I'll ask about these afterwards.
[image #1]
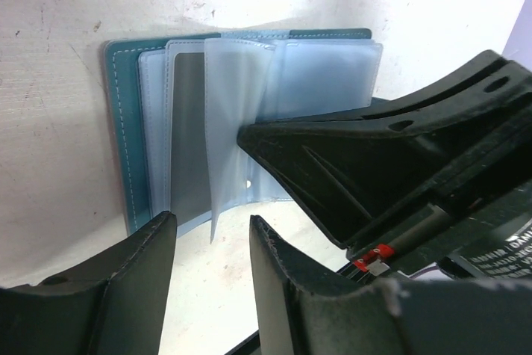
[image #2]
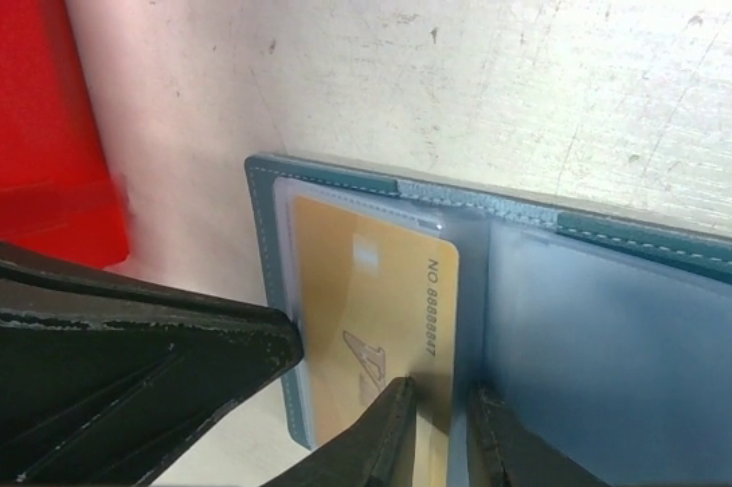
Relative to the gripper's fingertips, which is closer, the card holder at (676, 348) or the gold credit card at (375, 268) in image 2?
the gold credit card
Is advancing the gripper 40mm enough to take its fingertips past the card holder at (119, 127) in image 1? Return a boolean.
true
